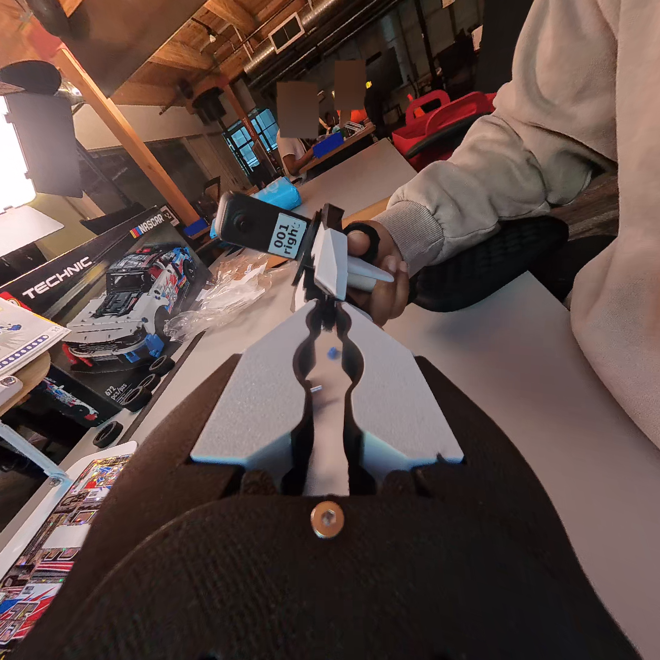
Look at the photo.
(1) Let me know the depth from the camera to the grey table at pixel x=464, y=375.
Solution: 23.8 centimetres
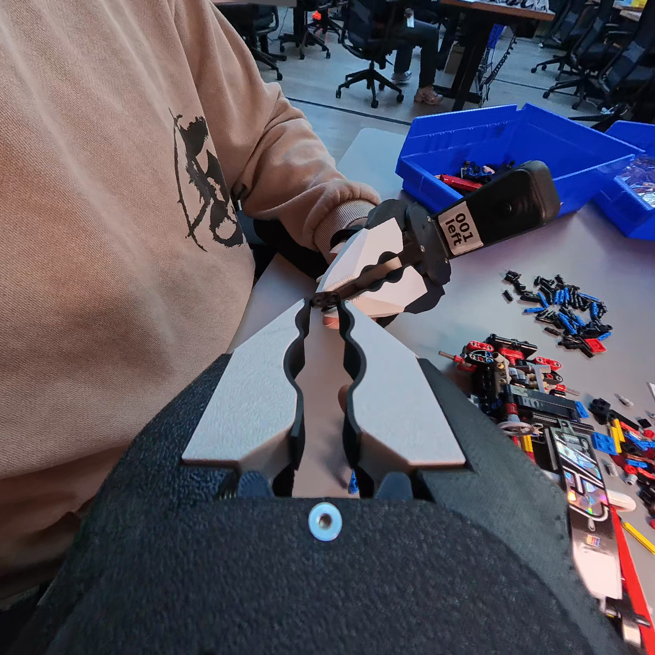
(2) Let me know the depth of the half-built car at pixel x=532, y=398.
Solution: 21.7 centimetres
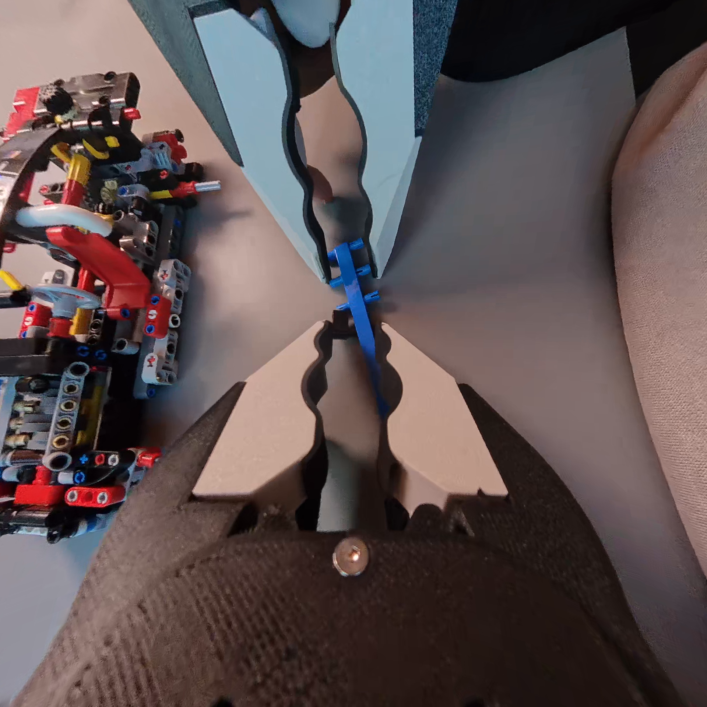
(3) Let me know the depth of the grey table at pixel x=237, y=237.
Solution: 18.4 centimetres
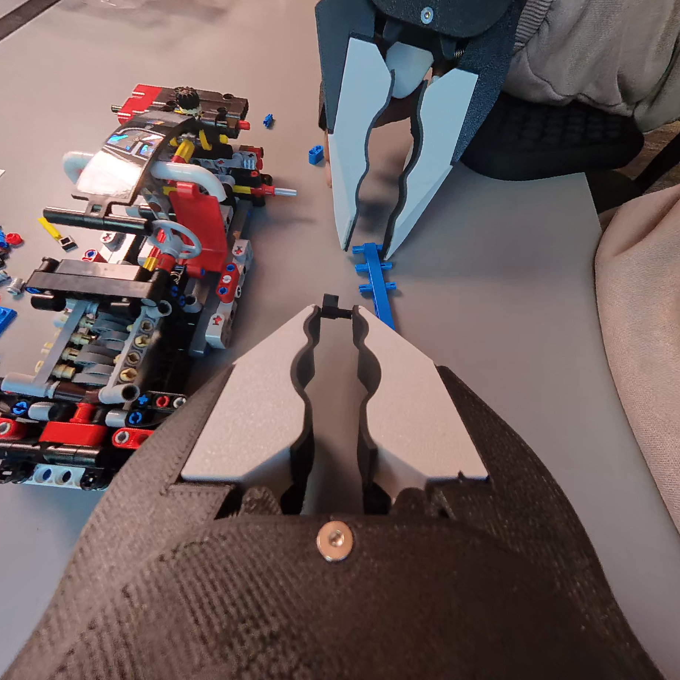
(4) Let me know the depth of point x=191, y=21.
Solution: 33.9 centimetres
